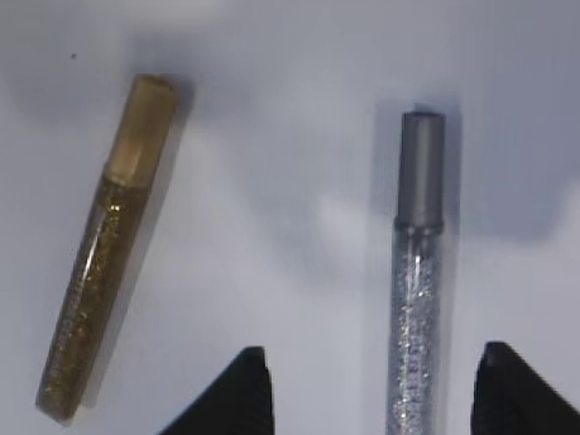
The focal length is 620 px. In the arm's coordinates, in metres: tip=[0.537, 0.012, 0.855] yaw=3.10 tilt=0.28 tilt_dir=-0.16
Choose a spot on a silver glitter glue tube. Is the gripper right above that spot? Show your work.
Silver glitter glue tube: at (413, 319)
Spot straight below the gripper: (416, 253)
Gap right in the picture: about 0.000 m
Gap up in the picture: about -0.019 m
Picture right, in the arm's axes = (cos(yaw), sin(yaw)) = (cos(3.10), sin(3.10)) = (-0.999, 0.042)
Picture up, in the arm's axes = (-sin(yaw), cos(yaw)) = (-0.042, -0.999)
Move = gap right * picture right + gap up * picture up = 0.000 * (-0.999, 0.042) + (-0.019) * (-0.042, -0.999) = (0.001, 0.019) m
New position = tip + move = (0.537, 0.012) + (0.001, 0.019) = (0.538, 0.031) m
Distance to move = sqrt(0.001^2 + 0.019^2) = 0.019 m
Lined up (within 0.02 m)? 0.019 < 0.02, so yes
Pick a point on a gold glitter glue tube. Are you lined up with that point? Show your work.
Gold glitter glue tube: at (99, 275)
Spot straight below the gripper: (416, 253)
Gap right in the picture: about -0.101 m
Gap up in the picture: about -0.019 m
Picture right, in the arm's axes = (cos(yaw), sin(yaw)) = (cos(3.10), sin(3.10)) = (-0.999, 0.042)
Picture up, in the arm's axes = (-sin(yaw), cos(yaw)) = (-0.042, -0.999)
Move = gap right * picture right + gap up * picture up = -0.101 * (-0.999, 0.042) + (-0.019) * (-0.042, -0.999) = (0.102, 0.015) m
New position = tip + move = (0.537, 0.012) + (0.102, 0.015) = (0.639, 0.027) m
Distance to move = sqrt(0.102^2 + 0.015^2) = 0.103 m
Lined up (within 0.02 m)? 0.103 >= 0.02, so no
